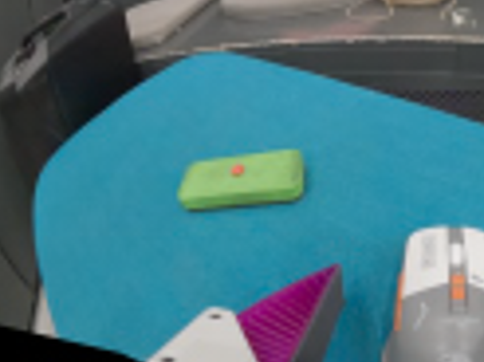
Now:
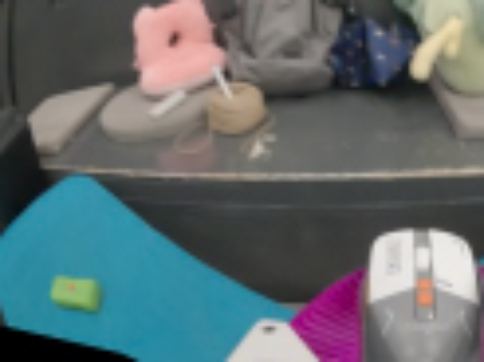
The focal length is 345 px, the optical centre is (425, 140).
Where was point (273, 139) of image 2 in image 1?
[469, 12]
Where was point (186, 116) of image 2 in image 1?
out of view
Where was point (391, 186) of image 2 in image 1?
out of view
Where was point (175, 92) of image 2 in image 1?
out of view
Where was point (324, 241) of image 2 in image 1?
out of view
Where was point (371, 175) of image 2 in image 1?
out of view
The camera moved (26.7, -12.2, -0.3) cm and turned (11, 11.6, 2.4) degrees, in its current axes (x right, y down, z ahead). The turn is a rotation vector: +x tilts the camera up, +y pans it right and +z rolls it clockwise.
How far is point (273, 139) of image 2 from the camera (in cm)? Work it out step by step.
Same point in image 1: (469, 12)
Lens distortion: too large to triangulate
Depth ≈ 68.8 cm
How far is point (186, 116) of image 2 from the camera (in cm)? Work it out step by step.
Same point in image 1: out of view, so can't triangulate
Depth ≈ 67.5 cm
